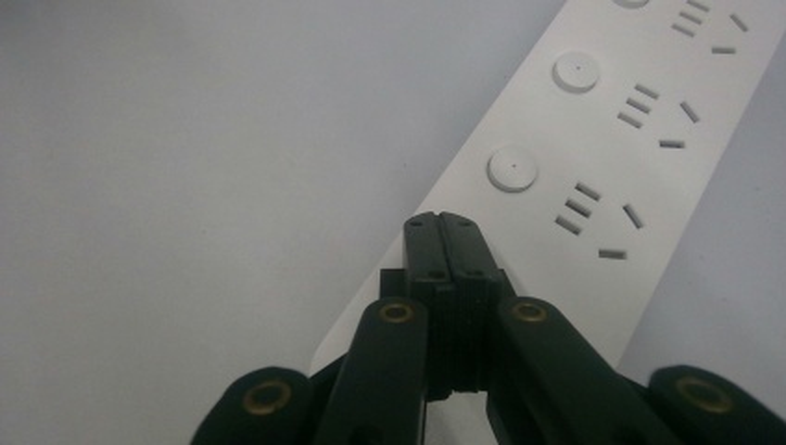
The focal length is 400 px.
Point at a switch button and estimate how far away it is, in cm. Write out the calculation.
Position in the image: (512, 169)
Opposite edges: (488, 169), (536, 169)
Apparent span = 536 - 488 = 48 px
Real span ~ 1.4 cm
Distance = focal length * real span / apparent span = 400 * 1.4 / 48 = 11.7 cm
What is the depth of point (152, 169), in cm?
15.8
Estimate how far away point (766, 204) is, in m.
0.150
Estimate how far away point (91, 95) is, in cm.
17.0
